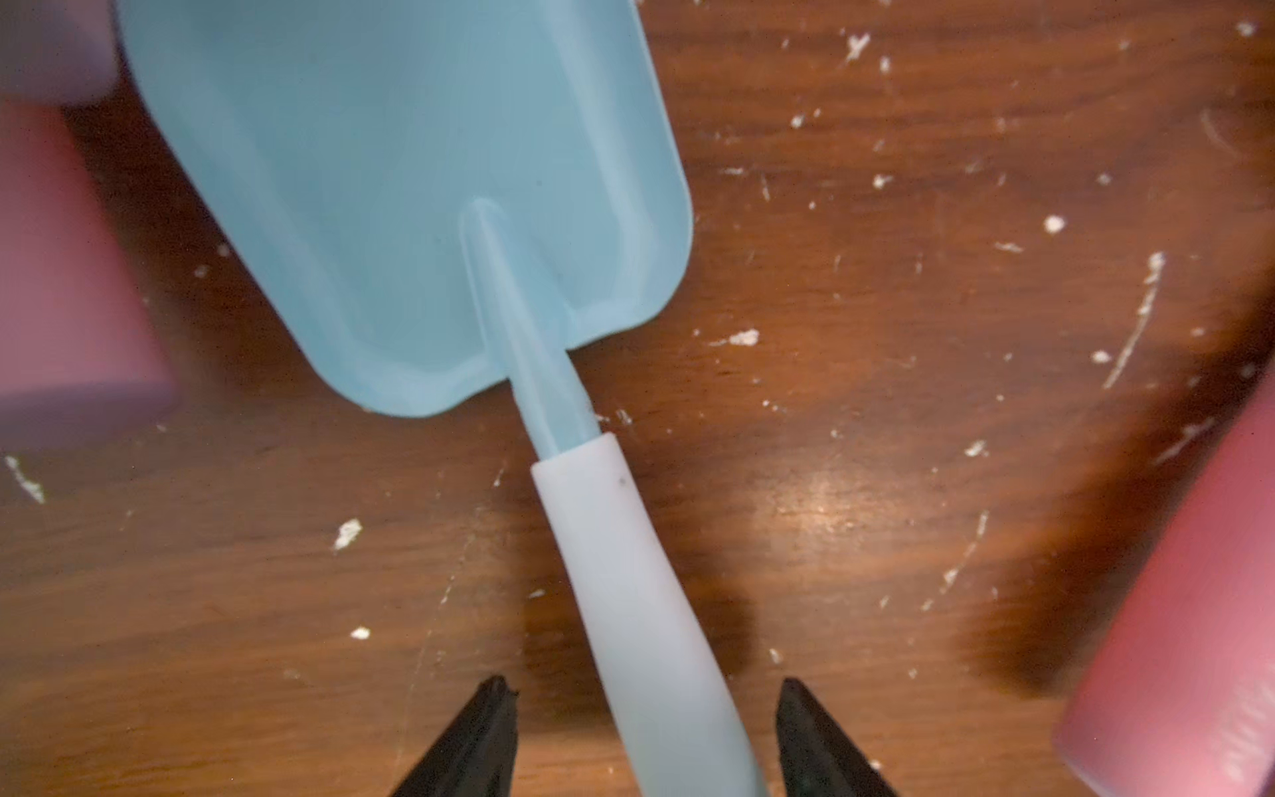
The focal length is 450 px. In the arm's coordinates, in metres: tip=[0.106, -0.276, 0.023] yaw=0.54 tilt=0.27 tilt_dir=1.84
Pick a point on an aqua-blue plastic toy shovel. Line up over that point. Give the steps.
Aqua-blue plastic toy shovel: at (415, 208)
Where the gripper would land: (635, 647)
Offset right in the picture ≈ -0.042 m
Offset up in the picture ≈ 0.090 m
Picture right, in the arm's axes = (cos(yaw), sin(yaw)) = (cos(0.54), sin(0.54)) = (0.858, 0.514)
Picture up, in the arm's axes = (-sin(yaw), cos(yaw)) = (-0.514, 0.858)
Move = offset right × picture right + offset up × picture up = -0.042 × (0.858, 0.514) + 0.090 × (-0.514, 0.858) = (-0.082, 0.056) m
New position = tip + move = (0.106, -0.276) + (-0.082, 0.056) = (0.024, -0.220) m
Length of the move = √((-0.082)² + 0.056²) = 0.099 m
Lined up before moving (within 0.02 m)? 0.099 ≥ 0.02, so no
